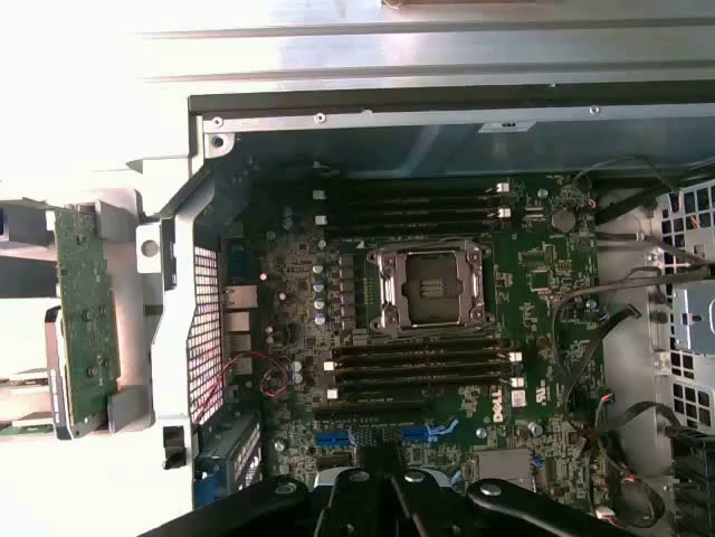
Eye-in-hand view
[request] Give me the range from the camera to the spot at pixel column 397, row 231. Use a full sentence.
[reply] The camera sees the spot at pixel column 397, row 231 at a depth of 14.3 in.
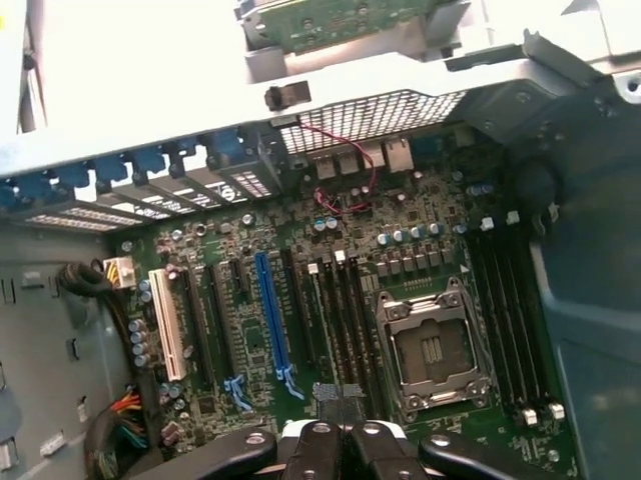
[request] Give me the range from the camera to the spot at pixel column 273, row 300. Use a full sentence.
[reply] The camera sees the spot at pixel column 273, row 300 at a depth of 12.0 in.
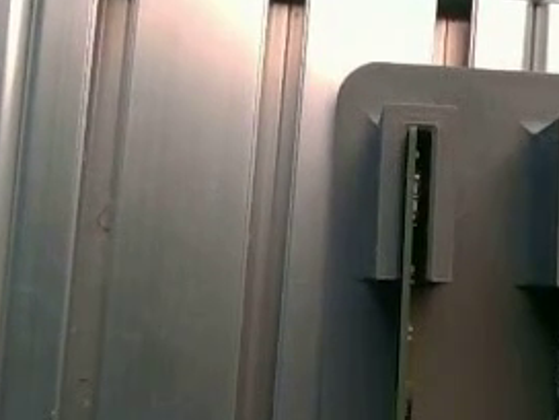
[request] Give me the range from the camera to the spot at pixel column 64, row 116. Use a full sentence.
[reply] The camera sees the spot at pixel column 64, row 116 at a depth of 7.7 in.
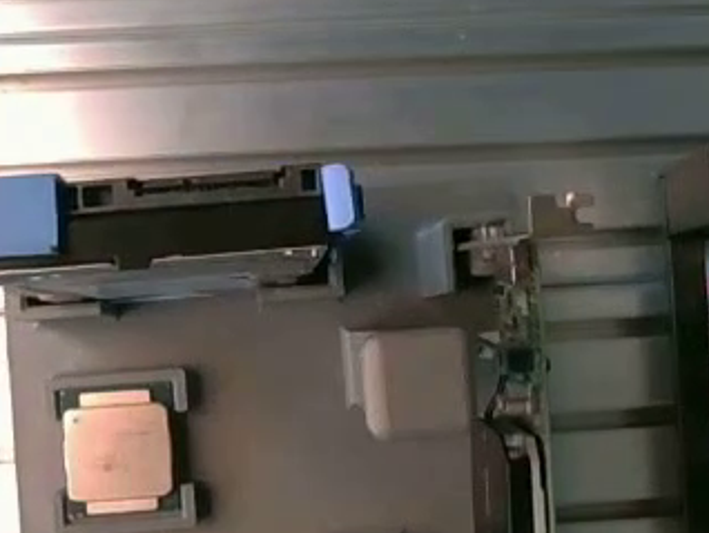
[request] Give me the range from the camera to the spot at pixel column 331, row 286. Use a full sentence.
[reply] The camera sees the spot at pixel column 331, row 286 at a depth of 13.2 in.
